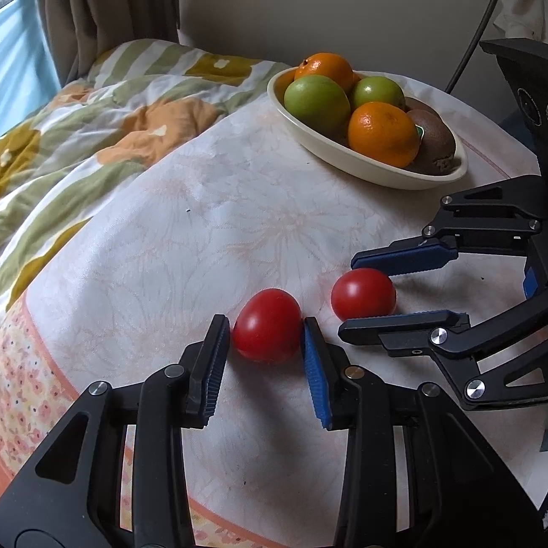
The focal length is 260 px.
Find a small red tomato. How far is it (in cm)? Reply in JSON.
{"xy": [267, 326], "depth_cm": 10.1}
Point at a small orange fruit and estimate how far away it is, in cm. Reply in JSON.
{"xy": [382, 134], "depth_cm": 15.1}
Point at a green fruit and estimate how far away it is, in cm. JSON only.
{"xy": [314, 99], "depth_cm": 16.4}
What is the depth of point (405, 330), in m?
0.096
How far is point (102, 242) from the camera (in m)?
0.143
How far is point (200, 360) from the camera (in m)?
0.084
